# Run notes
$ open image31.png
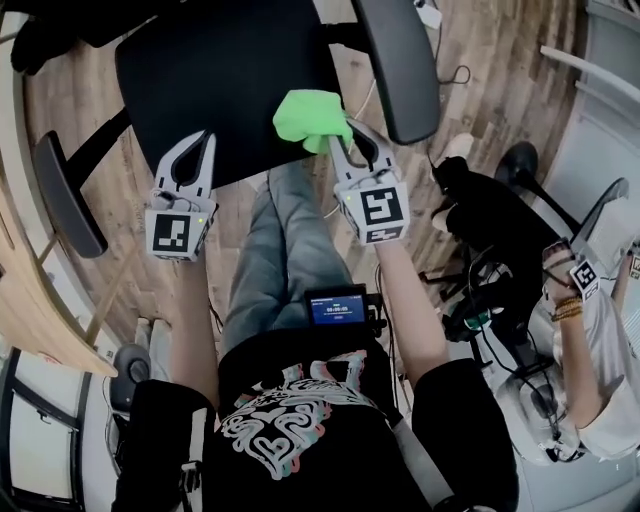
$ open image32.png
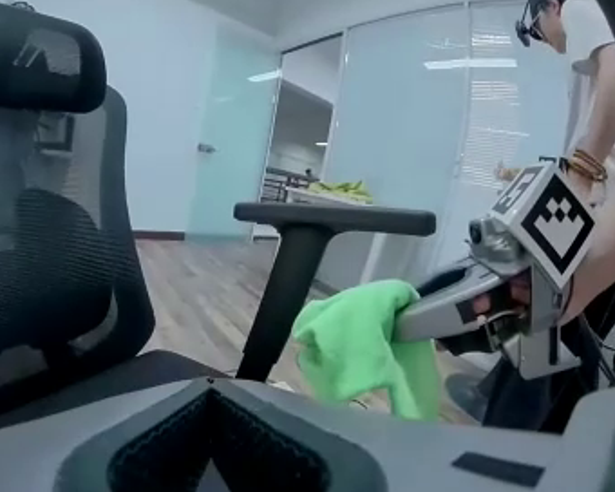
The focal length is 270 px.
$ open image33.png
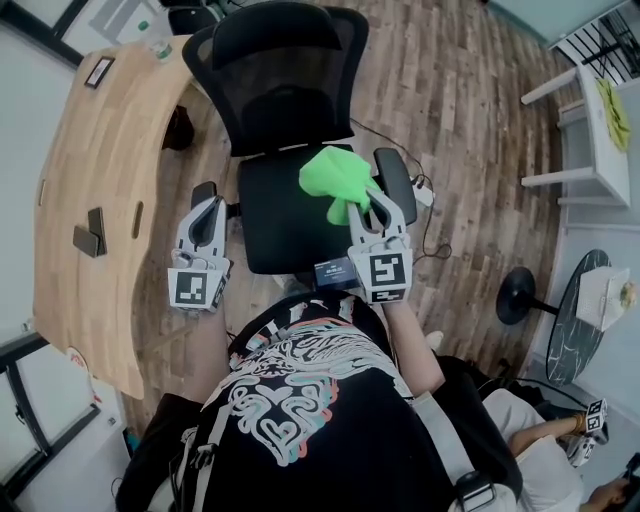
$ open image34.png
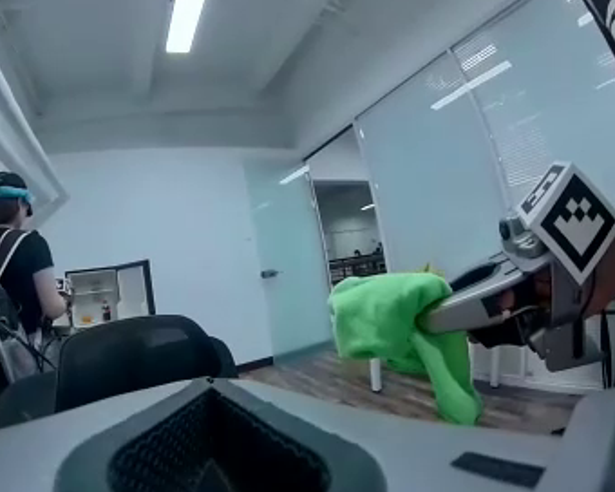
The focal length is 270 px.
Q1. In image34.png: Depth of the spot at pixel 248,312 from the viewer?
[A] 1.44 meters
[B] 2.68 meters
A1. [B] 2.68 meters

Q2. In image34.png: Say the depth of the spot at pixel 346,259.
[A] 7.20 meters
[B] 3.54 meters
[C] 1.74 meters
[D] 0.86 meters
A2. [B] 3.54 meters

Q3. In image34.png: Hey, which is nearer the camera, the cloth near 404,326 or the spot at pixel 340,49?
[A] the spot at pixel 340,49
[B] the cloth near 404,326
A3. [B] the cloth near 404,326

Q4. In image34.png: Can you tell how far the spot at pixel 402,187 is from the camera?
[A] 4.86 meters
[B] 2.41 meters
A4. [B] 2.41 meters

